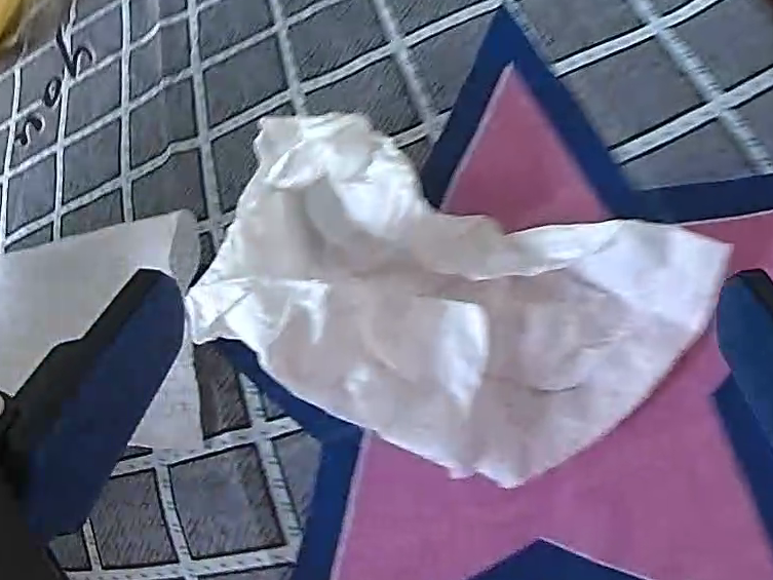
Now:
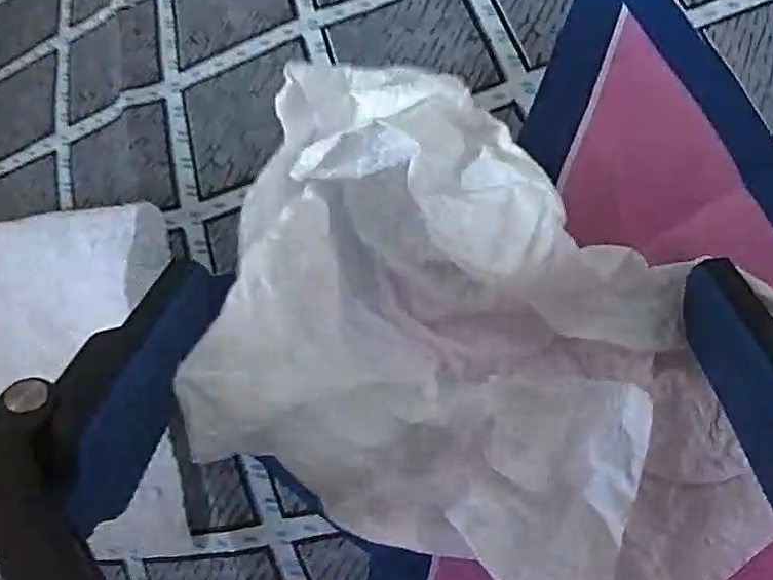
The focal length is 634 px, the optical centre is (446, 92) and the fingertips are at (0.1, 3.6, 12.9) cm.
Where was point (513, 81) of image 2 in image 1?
[427, 122]
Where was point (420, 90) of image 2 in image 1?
[342, 122]
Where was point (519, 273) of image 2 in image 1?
[397, 231]
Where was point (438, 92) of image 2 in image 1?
[354, 122]
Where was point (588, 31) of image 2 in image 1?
[481, 84]
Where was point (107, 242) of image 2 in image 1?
[153, 241]
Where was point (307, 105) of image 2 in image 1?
[273, 142]
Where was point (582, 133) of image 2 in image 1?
[470, 154]
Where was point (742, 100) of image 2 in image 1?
[586, 124]
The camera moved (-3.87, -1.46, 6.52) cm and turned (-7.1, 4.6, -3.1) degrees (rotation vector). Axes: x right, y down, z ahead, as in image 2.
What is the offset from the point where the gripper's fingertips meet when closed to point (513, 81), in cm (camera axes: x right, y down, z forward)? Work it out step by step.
In image 1: (427, 122)
Lens distortion: small
Corrected for the turn = (427, 122) rotated by (7.1, -4.6, 3.1) degrees = (376, 41)
Shift in x = 376 - 513 = -137 px
Pixels from centre = 376 - 446 = -70 px
Depth = (focal length * move right - pixels from centre * move ahead) / shift = (634 * (-3.87) - (-70) * 6.52) / (-137) = (-2453.58 - (-456.4)) / (-137) = -1997.18 / (-137) = 14.6 cm
Right of the camera = (x - centre x) * depth / focal length = (513 - 446) * 14.6 / 634 = 1.5 cm
Down from the camera = (y - centre y) * depth / focal length = (81 - 92) * 14.6 / 634 = -0.3 cm
Offset = (right, down, depth) - fingertips = (1.5, -0.3, 14.6) - (0.1, 3.6, 12.9) = (1.4, -3.9, 1.7) cm
Between the fingers? no
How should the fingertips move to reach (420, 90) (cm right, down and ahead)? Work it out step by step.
In image 1: (342, 122)
Lens distortion: small
Corrected for the turn = (342, 122) rotated by (7.1, -4.6, 3.1) degrees = (289, 36)
Shift in x = 289 - 420 = -131 px
Pixels from centre = 289 - 446 = -157 px
Depth = (focal length * move right - pixels from centre * move ahead) / shift = (634 * (-3.87) - (-157) * 6.52) / (-131) = (-2453.58 - (-1023.64)) / (-131) = -1429.94 / (-131) = 10.9 cm
Right of the camera = (x - centre x) * depth / focal length = (420 - 446) * 10.9 / 634 = -0.4 cm
Down from the camera = (y - centre y) * depth / focal length = (90 - 92) * 10.9 / 634 = 0.0 cm
Offset = (right, down, depth) - fingertips = (-0.4, 0.0, 10.9) - (0.1, 3.6, 12.9) = (-0.5, -3.6, -2.0) cm
Between the fingers? no
